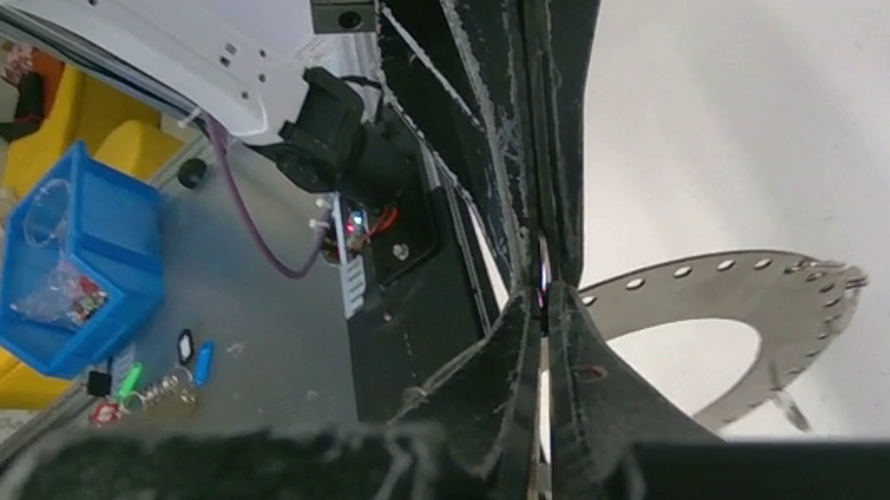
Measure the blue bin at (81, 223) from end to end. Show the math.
Physical span: about 24.4 cm
Opposite edges: (22, 360), (135, 180)
Span in pixels = sqrt((135 - 22)^2 + (360 - 180)^2) = 213 px
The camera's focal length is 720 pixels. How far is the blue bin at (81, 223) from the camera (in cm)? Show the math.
Distance from the camera = focal length * physical span / span in pixels = 720 * 24.4 / 213 = 82.5 cm
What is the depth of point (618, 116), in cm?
55.2
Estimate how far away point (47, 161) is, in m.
2.629
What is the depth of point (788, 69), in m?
0.482
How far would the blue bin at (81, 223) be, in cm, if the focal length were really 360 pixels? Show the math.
Distance from the camera = focal length * physical span / span in pixels = 360 * 24.4 / 213 = 41.2 cm
